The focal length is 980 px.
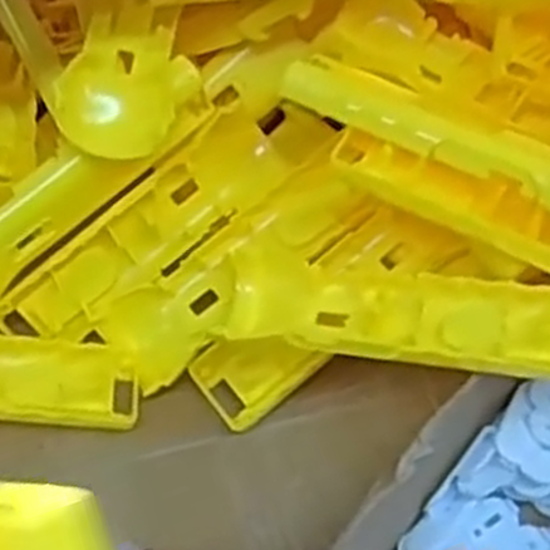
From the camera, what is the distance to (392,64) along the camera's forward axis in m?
0.463

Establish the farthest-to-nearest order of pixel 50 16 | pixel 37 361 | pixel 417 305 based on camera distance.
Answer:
pixel 50 16 → pixel 37 361 → pixel 417 305

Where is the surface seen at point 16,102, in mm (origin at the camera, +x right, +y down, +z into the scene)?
(-138, -92, 526)

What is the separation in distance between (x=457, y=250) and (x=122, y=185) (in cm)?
16.3

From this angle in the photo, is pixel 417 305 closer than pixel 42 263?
Yes

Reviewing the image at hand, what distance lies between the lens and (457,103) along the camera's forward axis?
1.518 feet

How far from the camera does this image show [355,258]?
19.05 inches

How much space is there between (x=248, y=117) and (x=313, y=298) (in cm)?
11.3

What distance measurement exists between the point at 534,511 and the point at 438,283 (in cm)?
11.5

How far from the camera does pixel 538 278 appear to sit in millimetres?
430

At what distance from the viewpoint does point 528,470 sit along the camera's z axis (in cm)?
43.8

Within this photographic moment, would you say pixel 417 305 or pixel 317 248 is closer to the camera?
pixel 417 305

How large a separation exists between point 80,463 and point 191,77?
191mm

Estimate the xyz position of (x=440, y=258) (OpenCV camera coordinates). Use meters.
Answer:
(0.078, -0.008, 0.472)

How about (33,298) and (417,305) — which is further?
(33,298)

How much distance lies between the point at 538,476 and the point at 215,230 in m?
0.193

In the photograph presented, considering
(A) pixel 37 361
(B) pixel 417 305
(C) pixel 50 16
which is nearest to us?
(B) pixel 417 305

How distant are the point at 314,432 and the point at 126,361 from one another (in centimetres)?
10.0

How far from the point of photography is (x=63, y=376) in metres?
0.472

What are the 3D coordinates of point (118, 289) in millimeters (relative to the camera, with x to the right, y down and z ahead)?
(-78, 7, 490)

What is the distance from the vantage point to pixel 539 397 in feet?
1.497

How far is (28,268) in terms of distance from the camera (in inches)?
18.72

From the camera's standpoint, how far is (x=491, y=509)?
0.450 m
